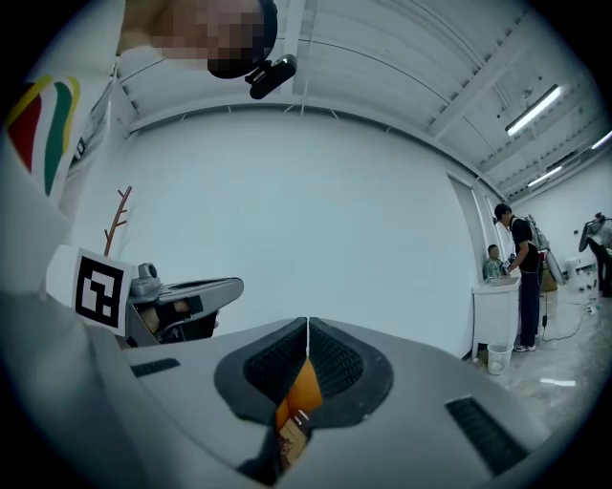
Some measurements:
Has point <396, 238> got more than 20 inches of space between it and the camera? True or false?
True.

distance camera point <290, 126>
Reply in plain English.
Point <290, 126> sits about 43.6 inches away.

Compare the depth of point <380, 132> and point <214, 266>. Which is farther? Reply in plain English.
Point <380, 132> is further.

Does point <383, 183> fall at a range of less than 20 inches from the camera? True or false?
False.

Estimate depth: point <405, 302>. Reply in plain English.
34.3 inches.

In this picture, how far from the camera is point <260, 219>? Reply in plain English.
Around 33.1 inches.

